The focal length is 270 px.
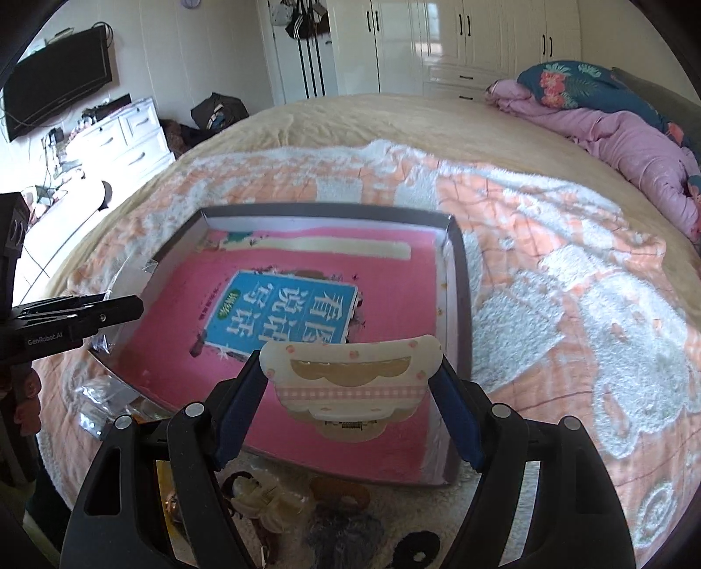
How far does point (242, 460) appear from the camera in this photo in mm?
141

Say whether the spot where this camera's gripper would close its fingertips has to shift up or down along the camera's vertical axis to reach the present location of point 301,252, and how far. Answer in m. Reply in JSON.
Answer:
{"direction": "up", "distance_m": 0.073}

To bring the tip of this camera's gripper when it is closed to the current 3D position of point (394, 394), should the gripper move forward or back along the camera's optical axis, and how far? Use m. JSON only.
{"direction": "back", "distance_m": 0.035}

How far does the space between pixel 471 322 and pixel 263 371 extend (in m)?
0.124

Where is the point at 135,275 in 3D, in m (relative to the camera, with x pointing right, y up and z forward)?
(-0.182, 0.011, 0.178)

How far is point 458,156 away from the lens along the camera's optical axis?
448 mm

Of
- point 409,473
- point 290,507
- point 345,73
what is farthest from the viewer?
point 345,73

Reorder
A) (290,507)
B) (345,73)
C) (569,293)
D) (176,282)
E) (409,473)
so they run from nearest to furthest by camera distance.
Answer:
1. (290,507)
2. (409,473)
3. (569,293)
4. (176,282)
5. (345,73)

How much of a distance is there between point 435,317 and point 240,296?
0.170 m

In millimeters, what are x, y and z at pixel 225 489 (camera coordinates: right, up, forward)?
(-76, -127, 120)

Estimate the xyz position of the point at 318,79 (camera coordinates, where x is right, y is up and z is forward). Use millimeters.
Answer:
(-349, 2463, 2451)

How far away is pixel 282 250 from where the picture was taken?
27.5 centimetres

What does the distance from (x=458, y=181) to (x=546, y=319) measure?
0.698 feet

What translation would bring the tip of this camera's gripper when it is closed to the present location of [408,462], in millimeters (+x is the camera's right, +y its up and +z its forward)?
(36, -69, 5)

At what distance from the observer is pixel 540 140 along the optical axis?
2.051 feet

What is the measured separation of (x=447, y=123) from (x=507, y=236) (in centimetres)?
63.0

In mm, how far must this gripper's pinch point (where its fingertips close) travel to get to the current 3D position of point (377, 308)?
91

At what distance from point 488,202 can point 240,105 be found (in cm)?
231.2

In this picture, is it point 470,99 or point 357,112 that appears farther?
point 470,99

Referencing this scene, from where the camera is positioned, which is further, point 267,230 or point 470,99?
point 470,99

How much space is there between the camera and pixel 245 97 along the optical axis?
86.15 inches

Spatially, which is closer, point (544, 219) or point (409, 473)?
point (409, 473)

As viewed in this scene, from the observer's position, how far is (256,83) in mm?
2272

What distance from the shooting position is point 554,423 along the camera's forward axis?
12.2cm

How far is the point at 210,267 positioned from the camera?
0.268 meters

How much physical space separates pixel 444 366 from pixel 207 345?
188 millimetres

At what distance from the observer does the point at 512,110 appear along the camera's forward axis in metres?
0.945
